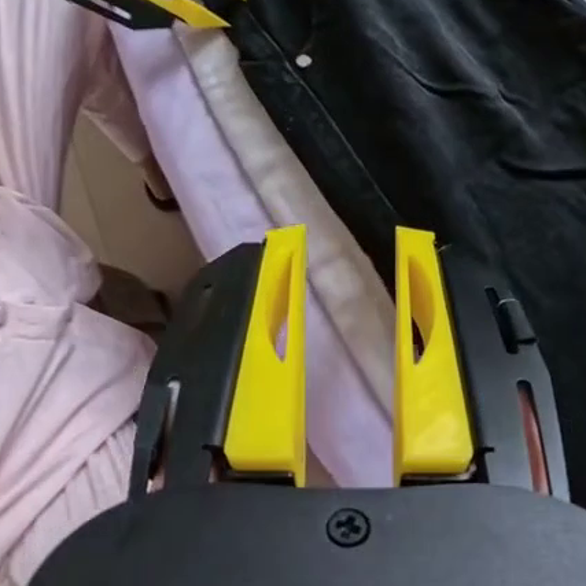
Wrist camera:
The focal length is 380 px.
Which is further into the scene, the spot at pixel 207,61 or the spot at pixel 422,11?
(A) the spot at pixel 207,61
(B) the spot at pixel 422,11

(A)

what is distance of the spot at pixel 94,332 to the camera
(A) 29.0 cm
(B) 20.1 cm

(A)

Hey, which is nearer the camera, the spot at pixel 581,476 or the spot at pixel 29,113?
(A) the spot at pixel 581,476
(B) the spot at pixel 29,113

(A)

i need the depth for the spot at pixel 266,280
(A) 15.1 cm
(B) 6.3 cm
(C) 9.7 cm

(C)

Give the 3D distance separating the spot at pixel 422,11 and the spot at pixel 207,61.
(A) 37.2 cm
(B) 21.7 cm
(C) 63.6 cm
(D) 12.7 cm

(D)

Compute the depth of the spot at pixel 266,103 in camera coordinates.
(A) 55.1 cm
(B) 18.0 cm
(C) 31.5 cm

(B)

